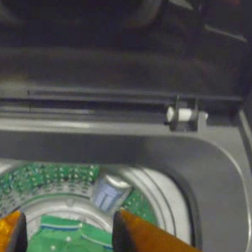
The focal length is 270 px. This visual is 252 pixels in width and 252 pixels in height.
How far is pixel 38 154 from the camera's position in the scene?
250mm

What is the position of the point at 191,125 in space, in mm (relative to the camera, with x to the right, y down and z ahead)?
(65, 0, 261)

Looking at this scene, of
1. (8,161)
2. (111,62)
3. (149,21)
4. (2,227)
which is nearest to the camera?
(2,227)

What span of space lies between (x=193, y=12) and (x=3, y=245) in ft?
0.713

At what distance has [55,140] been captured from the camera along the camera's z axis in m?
0.238

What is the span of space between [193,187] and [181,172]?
0.022m

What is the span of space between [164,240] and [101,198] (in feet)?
0.552

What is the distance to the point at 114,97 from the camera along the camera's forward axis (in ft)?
0.822

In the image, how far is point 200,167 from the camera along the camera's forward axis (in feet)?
0.839

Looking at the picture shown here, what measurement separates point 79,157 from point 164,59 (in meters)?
0.132

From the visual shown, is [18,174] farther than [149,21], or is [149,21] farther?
[18,174]

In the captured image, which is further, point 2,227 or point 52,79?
point 52,79

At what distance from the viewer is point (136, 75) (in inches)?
9.49

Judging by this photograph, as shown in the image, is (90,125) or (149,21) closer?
(149,21)

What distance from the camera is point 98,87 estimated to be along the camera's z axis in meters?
0.244

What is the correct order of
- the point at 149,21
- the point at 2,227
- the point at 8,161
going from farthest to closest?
1. the point at 8,161
2. the point at 149,21
3. the point at 2,227

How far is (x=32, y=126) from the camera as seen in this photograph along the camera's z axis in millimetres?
230

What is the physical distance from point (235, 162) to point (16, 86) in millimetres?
216

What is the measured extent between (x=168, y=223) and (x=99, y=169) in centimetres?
10.2

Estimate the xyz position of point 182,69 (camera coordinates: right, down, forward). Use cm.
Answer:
(5.3, -5.8, 23.9)

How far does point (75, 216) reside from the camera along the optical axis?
270 millimetres

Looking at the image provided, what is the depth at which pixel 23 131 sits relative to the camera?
0.225 metres

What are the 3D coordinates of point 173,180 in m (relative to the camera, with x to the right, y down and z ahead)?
(0.054, 0.068, 0.289)
